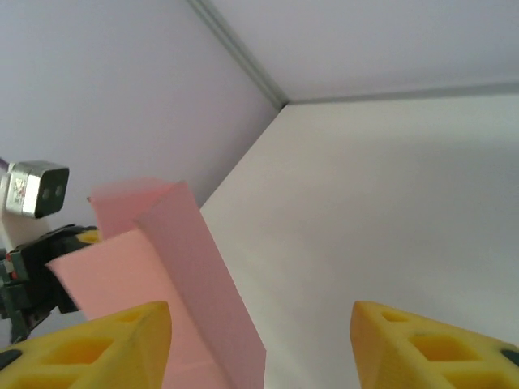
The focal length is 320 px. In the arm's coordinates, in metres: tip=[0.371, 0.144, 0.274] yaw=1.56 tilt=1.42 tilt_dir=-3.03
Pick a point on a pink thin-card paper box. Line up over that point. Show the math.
Pink thin-card paper box: at (157, 253)
Where the gripper would land: below the image
Gap right in the image ≈ -0.045 m
Gap up in the image ≈ 0.040 m
Image right, in the arm's axes = (cos(yaw), sin(yaw)) = (cos(1.56), sin(1.56)) = (0.011, 1.000)
Image up, in the arm's axes = (-sin(yaw), cos(yaw)) = (-1.000, 0.011)
Move = gap right × image right + gap up × image up = -0.045 × (0.011, 1.000) + 0.040 × (-1.000, 0.011) = (-0.040, -0.045) m
New position = tip + move = (0.371, 0.144) + (-0.040, -0.045) = (0.331, 0.099) m
Distance to move = √((-0.040)² + (-0.045)²) = 0.060 m
Lined up before the move (within 0.02 m)? 0.060 ≥ 0.02, so no
